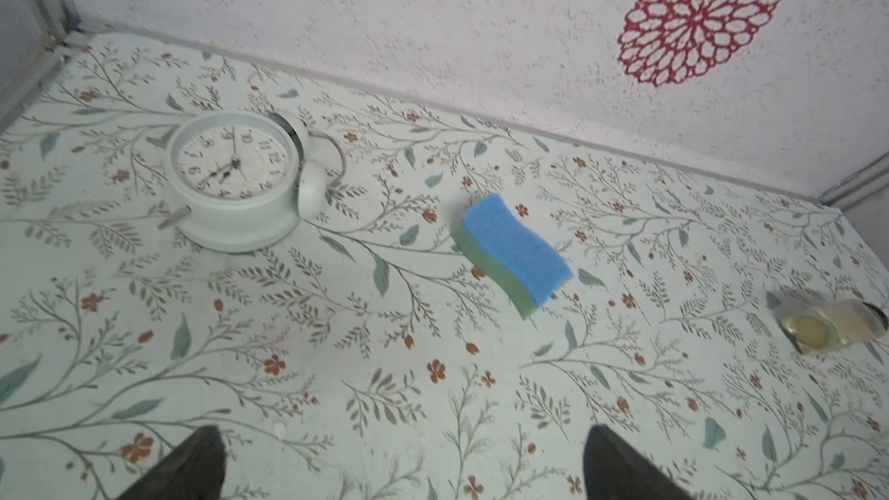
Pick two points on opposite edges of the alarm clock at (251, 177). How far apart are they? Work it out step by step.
Real span: about 11.6 cm
Endpoints: (251, 113), (251, 251)
Span in the image = 251 - 113 = 138 px
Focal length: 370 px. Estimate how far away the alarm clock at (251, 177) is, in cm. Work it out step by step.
Distance = focal length * real span / span in the image = 370 * 11.6 / 138 = 31.1 cm
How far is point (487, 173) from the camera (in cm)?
45.1
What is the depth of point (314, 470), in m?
0.249
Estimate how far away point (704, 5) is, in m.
0.434
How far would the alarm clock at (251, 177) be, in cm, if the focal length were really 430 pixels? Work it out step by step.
Distance = focal length * real span / span in the image = 430 * 11.6 / 138 = 36.1 cm
